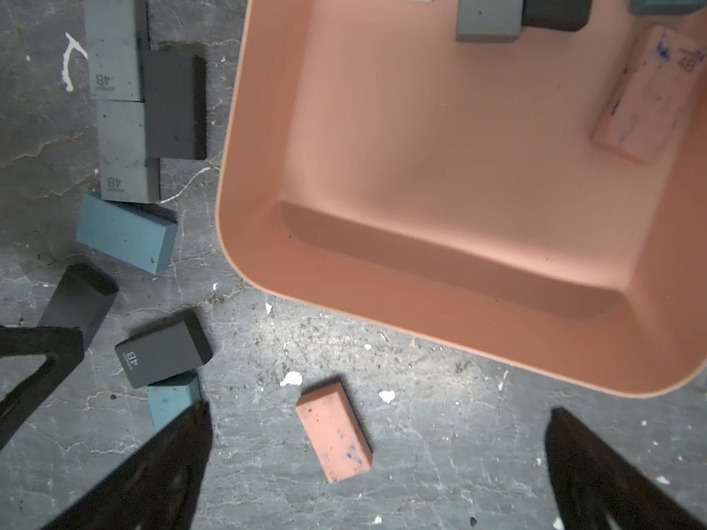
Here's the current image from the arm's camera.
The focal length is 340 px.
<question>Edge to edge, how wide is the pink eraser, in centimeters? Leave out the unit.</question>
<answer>2.8</answer>
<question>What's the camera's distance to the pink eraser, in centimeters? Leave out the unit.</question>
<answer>17.8</answer>
